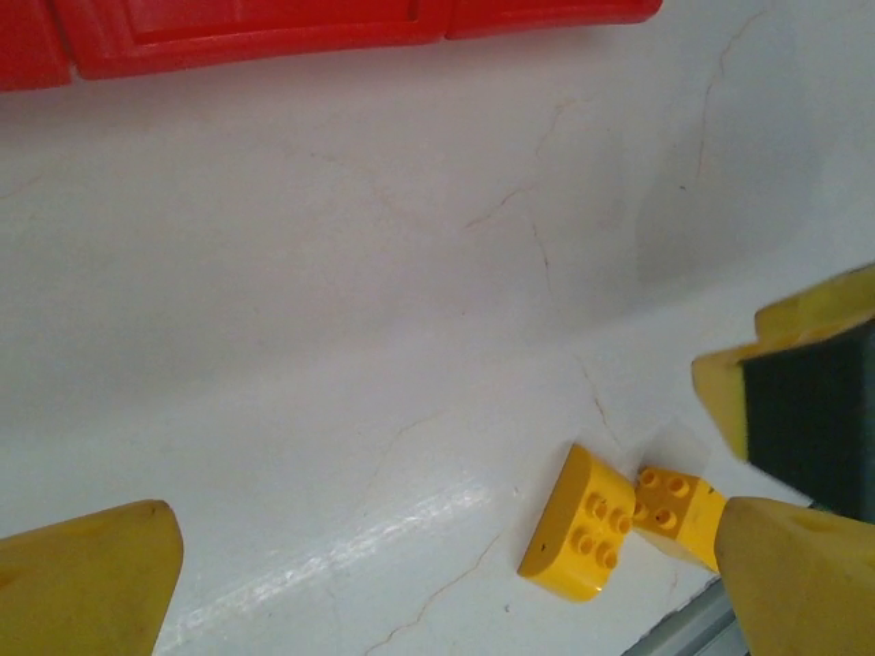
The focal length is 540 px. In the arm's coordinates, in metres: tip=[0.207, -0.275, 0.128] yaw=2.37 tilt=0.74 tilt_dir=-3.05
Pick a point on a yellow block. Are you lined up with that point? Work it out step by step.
Yellow block: at (572, 556)
Where the gripper would land if lowered straight down: (289, 452)
Gap right in the picture ≈ 0.112 m
Gap up in the picture ≈ -0.050 m
Picture right, in the arm's axes = (cos(yaw), sin(yaw)) = (cos(2.37), sin(2.37)) = (-0.717, 0.697)
Picture up, in the arm's axes = (-sin(yaw), cos(yaw)) = (-0.697, -0.717)
Move = gap right × picture right + gap up × picture up = 0.112 × (-0.717, 0.697) + (-0.050) × (-0.697, -0.717) = (-0.045, 0.114) m
Goal = tip + move = (0.207, -0.275) + (-0.045, 0.114) = (0.162, -0.161) m
Length of the move = √((-0.045)² + 0.114²) = 0.123 m
Lined up (within 0.02 m)? 0.123 ≥ 0.02, so no
